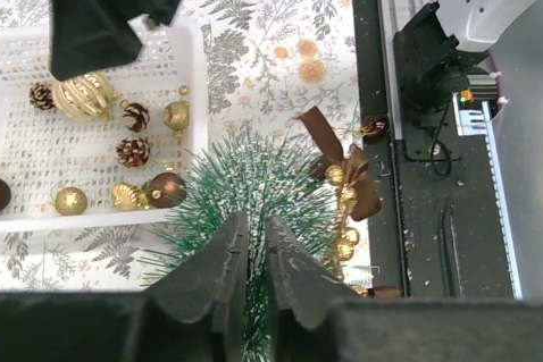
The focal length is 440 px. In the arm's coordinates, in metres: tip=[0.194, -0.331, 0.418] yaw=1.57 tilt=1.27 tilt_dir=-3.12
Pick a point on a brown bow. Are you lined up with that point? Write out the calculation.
Brown bow: pixel (333, 145)
Going straight down, the gripper lands at: (282, 317)
Offset right in the picture: about 0.048 m
Offset up in the picture: about 0.121 m
Picture right, in the arm's axes = (cos(yaw), sin(yaw)) = (cos(1.57), sin(1.57)) = (0.001, 1.000)
Picture up, in the arm's axes = (-sin(yaw), cos(yaw)) = (-1.000, 0.001)
Move = offset right * picture right + offset up * picture up = 0.048 * (0.001, 1.000) + 0.121 * (-1.000, 0.001) = (-0.121, 0.048) m
Target = tip + move = (0.194, -0.331) + (-0.121, 0.048) = (0.073, -0.283) m
Length of the move = sqrt((-0.121)^2 + 0.048^2) = 0.130 m
Lined up (within 0.02 m)? 0.130 >= 0.02, so no
